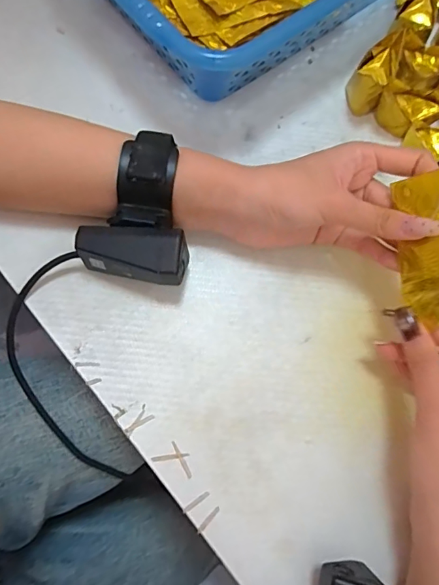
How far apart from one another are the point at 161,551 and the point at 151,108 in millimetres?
426

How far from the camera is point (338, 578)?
0.255 m

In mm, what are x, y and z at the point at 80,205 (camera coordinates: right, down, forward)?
(-95, -61, 311)

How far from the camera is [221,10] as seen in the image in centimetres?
34.4

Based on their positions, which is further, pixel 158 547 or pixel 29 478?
pixel 158 547

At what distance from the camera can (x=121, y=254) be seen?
11.42 inches

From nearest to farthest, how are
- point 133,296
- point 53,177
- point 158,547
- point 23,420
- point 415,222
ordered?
1. point 415,222
2. point 53,177
3. point 133,296
4. point 23,420
5. point 158,547

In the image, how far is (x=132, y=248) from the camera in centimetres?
29.0

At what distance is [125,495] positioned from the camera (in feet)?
1.745

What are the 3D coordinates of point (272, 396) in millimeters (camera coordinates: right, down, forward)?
(35, 67, 311)

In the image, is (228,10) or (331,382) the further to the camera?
(228,10)

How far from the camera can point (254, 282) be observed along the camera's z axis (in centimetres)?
32.8

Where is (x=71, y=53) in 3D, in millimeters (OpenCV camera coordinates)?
(-124, -201, 369)

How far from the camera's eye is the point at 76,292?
1.045 feet

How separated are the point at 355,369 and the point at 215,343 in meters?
0.096

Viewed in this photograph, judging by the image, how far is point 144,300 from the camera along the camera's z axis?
0.322 metres

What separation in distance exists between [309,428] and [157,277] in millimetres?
139

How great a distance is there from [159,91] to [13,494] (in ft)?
1.176

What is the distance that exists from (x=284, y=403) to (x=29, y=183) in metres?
0.218

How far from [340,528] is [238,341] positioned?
0.127m

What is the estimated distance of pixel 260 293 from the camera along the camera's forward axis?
326mm

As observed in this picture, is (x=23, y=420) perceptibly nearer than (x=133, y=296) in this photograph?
No

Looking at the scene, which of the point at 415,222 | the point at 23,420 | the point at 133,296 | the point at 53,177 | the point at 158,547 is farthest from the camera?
the point at 158,547
